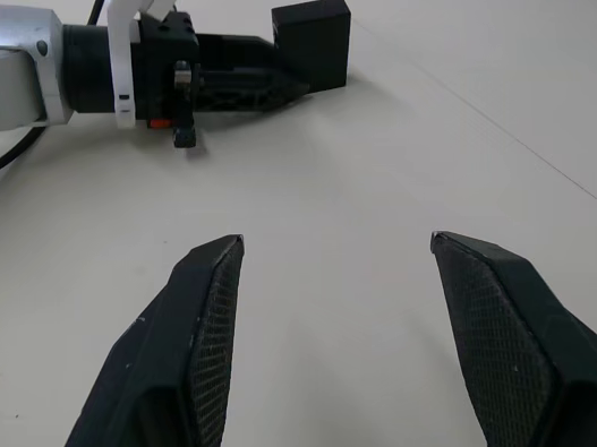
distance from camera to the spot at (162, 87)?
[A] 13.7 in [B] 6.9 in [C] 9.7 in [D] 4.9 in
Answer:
C
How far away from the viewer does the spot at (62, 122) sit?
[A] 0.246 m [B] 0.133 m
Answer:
A
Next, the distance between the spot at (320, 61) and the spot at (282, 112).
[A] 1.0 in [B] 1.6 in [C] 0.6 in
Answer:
B
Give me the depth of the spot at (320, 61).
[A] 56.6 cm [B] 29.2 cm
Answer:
B
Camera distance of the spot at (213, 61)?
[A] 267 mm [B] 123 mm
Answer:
A
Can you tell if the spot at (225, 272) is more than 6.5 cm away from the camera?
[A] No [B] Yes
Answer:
B
